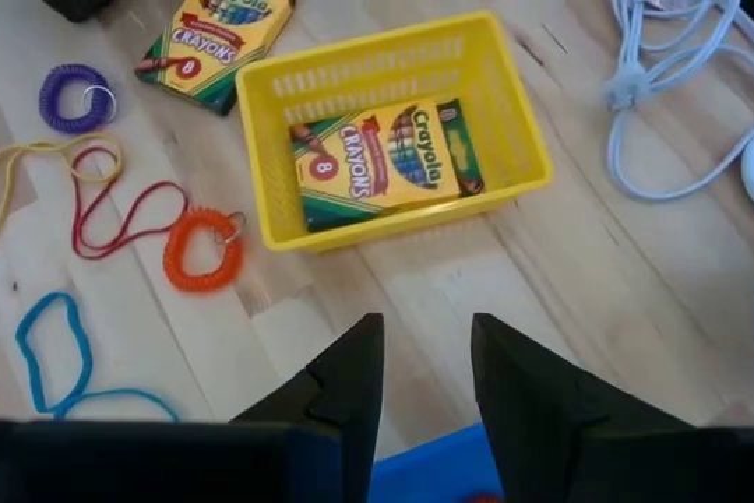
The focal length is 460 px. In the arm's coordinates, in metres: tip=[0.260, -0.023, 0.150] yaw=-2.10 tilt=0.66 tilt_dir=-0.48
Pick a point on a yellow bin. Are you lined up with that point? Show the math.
Yellow bin: pixel (507, 193)
Going straight down, the gripper lands at: (414, 367)
Offset right in the image ≈ 0.048 m
Offset up in the image ≈ 0.082 m
Image right, in the arm's axes = (cos(yaw), sin(yaw)) = (cos(-2.10), sin(-2.10)) = (-0.505, -0.863)
Image up, in the arm's axes = (-sin(yaw), cos(yaw)) = (0.863, -0.505)
Move = offset right × image right + offset up × image up = 0.048 × (-0.505, -0.863) + 0.082 × (0.863, -0.505) = (0.047, -0.083) m
Goal = tip + move = (0.260, -0.023) + (0.047, -0.083) = (0.307, -0.106) m
Distance to move = √(0.047² + (-0.083)²) = 0.095 m
Lined up (within 0.02 m)? 0.095 ≥ 0.02, so no
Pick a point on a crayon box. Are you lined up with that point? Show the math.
Crayon box: pixel (383, 158)
Going straight down, the gripper lands at: (414, 367)
Offset right in the image ≈ -0.018 m
Offset up in the image ≈ 0.127 m
Image right, in the arm's axes = (cos(yaw), sin(yaw)) = (cos(-2.10), sin(-2.10)) = (-0.505, -0.863)
Image up, in the arm's axes = (-sin(yaw), cos(yaw)) = (0.863, -0.505)
Move = offset right × image right + offset up × image up = -0.018 × (-0.505, -0.863) + 0.127 × (0.863, -0.505) = (0.119, -0.049) m
Goal = tip + move = (0.260, -0.023) + (0.119, -0.049) = (0.379, -0.072) m
Distance to move = √(0.119² + (-0.049)²) = 0.129 m
Lined up (within 0.02 m)? 0.129 ≥ 0.02, so no
